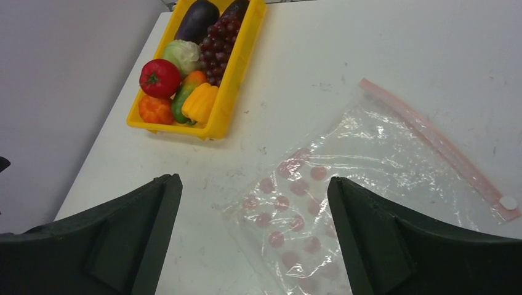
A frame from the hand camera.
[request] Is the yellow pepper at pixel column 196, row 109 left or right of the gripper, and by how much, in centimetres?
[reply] 11.5 centimetres to the left, approximately.
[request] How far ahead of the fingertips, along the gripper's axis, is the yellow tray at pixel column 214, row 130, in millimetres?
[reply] Around 264 millimetres to go.
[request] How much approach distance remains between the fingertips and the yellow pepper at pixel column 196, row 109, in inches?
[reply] The yellow pepper at pixel column 196, row 109: 11.8 inches.
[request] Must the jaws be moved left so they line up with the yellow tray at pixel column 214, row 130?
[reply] yes
